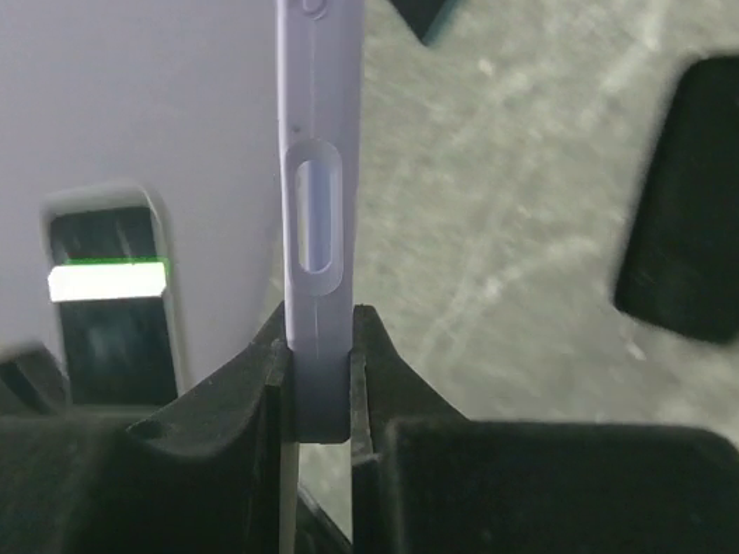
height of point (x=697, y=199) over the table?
0.0 cm
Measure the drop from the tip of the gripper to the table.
25.1 cm
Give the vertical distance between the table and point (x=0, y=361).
30.7 cm
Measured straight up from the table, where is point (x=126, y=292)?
27.1 cm
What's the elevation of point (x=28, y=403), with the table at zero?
29.3 cm
